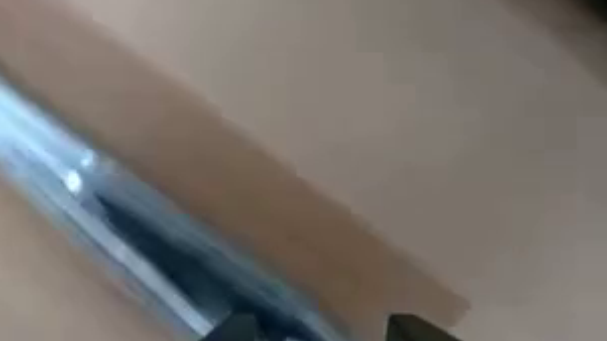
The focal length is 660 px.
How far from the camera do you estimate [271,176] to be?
4.62 inches

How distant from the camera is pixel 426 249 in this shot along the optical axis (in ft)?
0.40

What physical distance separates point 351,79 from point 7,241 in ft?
0.22

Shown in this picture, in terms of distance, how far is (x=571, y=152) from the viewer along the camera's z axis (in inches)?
4.87

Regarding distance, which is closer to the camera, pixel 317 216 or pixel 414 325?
pixel 414 325

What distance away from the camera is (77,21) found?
0.357 ft

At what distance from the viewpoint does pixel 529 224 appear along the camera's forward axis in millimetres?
125

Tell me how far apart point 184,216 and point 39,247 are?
2.7 cm

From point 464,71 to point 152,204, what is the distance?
6.0 centimetres

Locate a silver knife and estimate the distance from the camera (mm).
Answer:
(73,190), 112 mm

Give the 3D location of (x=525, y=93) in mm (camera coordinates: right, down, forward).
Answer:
(39, -13, 121)

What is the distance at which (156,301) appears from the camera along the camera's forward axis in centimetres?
11.7

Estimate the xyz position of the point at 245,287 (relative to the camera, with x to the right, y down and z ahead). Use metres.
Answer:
(-0.011, 0.021, 0.118)

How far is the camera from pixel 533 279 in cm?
12.7

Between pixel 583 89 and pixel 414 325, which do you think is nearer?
pixel 414 325

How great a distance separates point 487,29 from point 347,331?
60 mm

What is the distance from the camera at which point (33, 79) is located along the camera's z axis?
0.359ft
